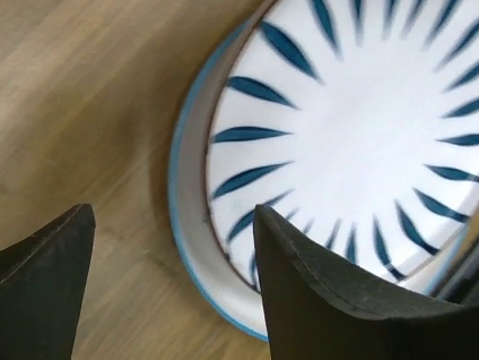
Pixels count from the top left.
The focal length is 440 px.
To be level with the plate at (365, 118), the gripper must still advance 9 cm.
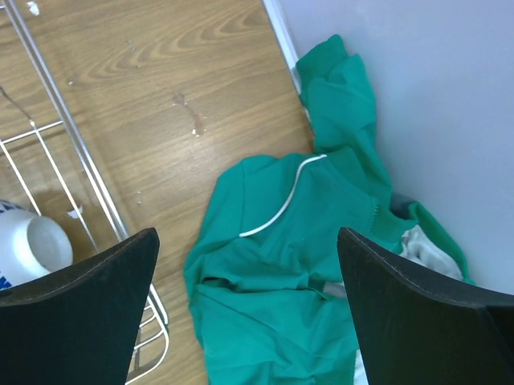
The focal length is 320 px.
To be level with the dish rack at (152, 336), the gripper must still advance 2 cm.
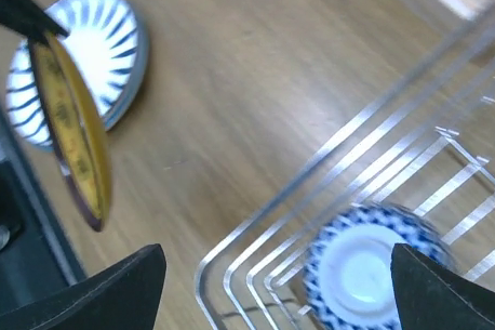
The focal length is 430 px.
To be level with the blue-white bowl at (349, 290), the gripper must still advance 5 cm.
